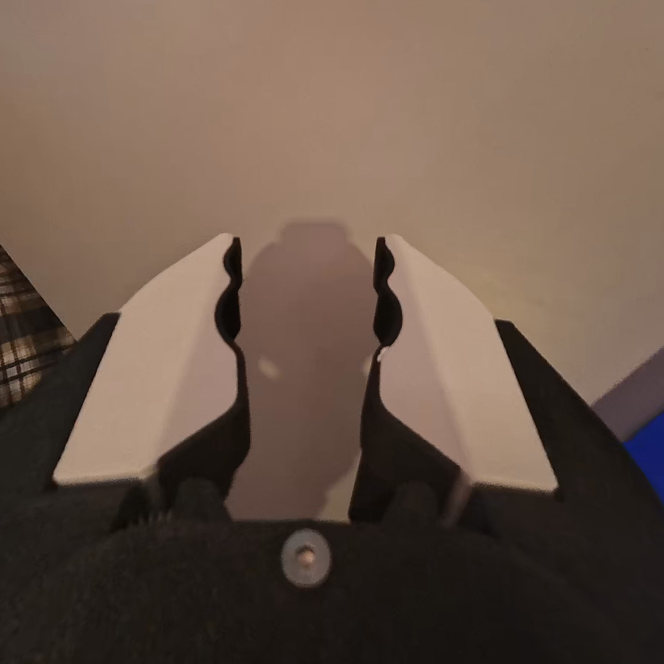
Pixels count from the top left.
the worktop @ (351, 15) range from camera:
27 centimetres
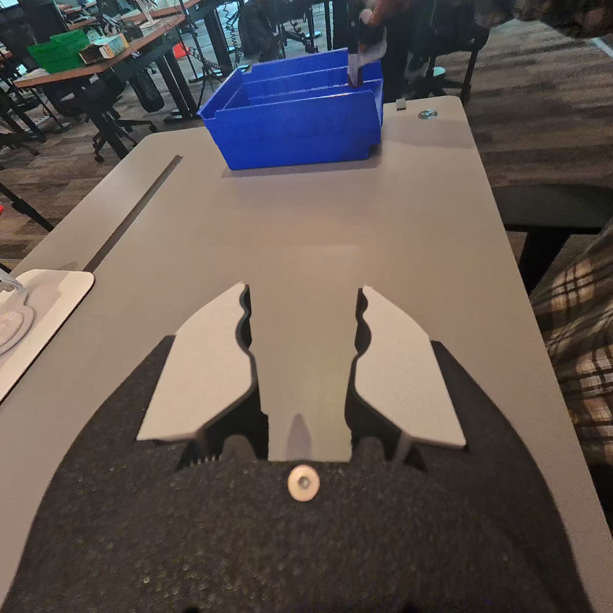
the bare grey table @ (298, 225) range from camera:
38 centimetres
